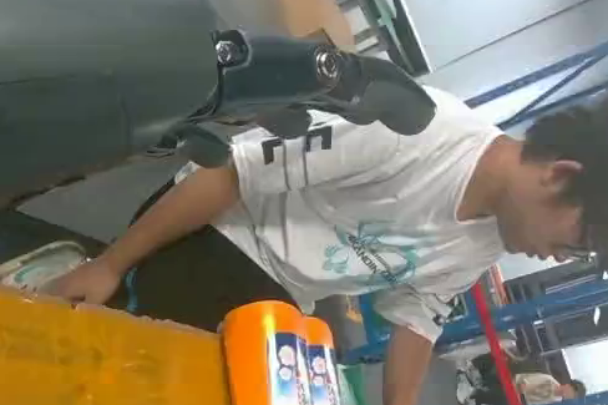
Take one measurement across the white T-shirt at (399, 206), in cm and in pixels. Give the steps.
Actual size: about 35.8 cm
Opposite edges: (237, 170), (496, 229)
Apparent size = sqrt((496 - 237)^2 + (229 - 170)^2) = 266 px
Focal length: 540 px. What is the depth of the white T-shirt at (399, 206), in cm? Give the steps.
Depth = focal length * actual size / apparent size = 540 * 35.8 / 266 = 72.7 cm
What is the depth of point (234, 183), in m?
0.717
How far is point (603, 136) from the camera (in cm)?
58.3
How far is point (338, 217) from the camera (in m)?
0.744
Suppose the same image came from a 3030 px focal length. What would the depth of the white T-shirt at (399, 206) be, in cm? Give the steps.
Depth = focal length * actual size / apparent size = 3030 * 35.8 / 266 = 407.8 cm
